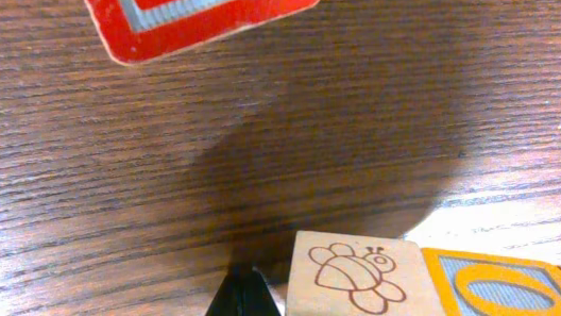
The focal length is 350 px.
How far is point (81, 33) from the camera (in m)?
0.07
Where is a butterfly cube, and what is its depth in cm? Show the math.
Pixel: (364, 310)
Endpoints: (287, 294), (437, 294)
Span in the image = 437 - 287 = 150 px
Actual span ≈ 3.2 cm
Distance = focal length * actual span / span in the image = 350 * 3.2 / 150 = 7.5 cm
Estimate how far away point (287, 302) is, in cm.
7.1
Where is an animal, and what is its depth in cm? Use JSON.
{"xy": [350, 272], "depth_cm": 7.8}
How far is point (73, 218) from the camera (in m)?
0.08
